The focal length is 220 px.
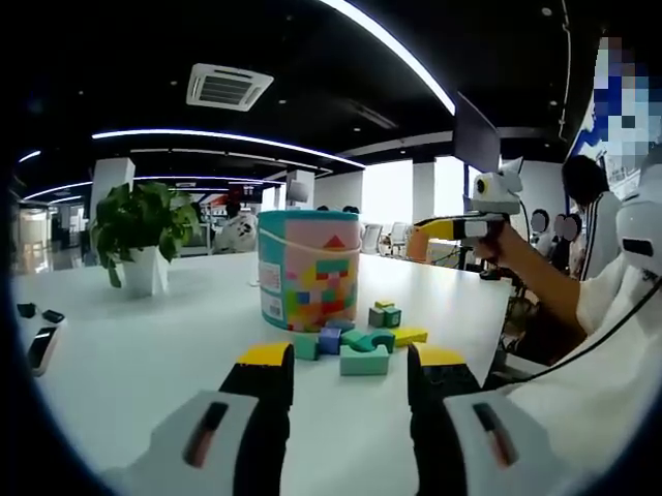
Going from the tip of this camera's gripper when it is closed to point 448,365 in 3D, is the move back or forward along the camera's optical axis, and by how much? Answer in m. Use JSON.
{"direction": "back", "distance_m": 0.040}

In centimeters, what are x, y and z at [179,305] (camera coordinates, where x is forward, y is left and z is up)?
(38.4, 38.0, -12.3)

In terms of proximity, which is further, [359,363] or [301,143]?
[301,143]

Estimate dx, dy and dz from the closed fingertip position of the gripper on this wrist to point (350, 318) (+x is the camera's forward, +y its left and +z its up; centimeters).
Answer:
(26.7, -1.2, -7.4)

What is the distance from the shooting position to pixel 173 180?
4.690 meters

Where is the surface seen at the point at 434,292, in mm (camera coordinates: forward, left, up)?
(573, -252, -116)

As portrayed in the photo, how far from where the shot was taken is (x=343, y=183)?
5.895 metres

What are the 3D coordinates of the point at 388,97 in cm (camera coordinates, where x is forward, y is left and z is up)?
(271.8, -66.4, 237.3)

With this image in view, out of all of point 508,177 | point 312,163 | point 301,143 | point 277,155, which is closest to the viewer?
point 508,177

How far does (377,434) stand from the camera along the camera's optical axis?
0.490ft

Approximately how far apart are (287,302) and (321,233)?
12.6cm

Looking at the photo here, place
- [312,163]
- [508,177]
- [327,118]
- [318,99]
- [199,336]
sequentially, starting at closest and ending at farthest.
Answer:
[508,177], [199,336], [318,99], [327,118], [312,163]

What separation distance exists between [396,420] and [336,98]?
3648mm

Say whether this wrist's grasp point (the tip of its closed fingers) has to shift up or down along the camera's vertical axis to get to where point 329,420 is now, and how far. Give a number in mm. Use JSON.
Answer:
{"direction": "down", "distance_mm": 116}

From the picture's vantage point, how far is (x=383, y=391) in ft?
0.701

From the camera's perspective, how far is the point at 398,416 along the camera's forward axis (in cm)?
17.1

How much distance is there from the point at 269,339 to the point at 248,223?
2494 mm

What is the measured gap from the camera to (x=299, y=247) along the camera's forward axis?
12.84 inches

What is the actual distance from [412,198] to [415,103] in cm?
240.3

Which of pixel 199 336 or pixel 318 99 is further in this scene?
pixel 318 99

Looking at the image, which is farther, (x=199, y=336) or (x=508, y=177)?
(x=199, y=336)

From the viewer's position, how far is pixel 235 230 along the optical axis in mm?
2491

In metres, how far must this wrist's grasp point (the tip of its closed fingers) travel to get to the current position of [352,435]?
0.122

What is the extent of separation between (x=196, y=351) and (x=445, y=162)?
5.354m

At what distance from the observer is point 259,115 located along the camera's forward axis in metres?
3.023

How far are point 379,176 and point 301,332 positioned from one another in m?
5.547

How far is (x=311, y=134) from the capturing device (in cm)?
416.1
